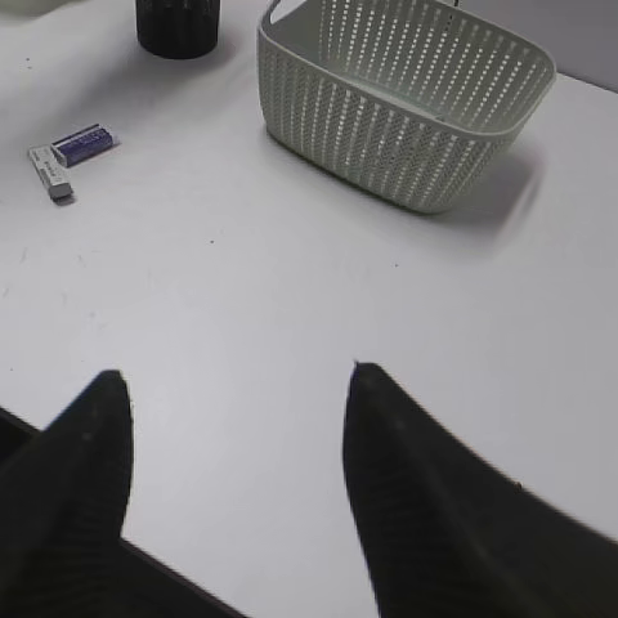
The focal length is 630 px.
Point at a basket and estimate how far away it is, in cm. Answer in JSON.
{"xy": [341, 93], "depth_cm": 43.4}
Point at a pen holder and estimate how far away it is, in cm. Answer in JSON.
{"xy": [175, 28], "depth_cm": 56.6}
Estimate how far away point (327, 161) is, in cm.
49.0
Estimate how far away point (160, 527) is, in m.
0.33
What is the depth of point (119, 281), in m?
0.42
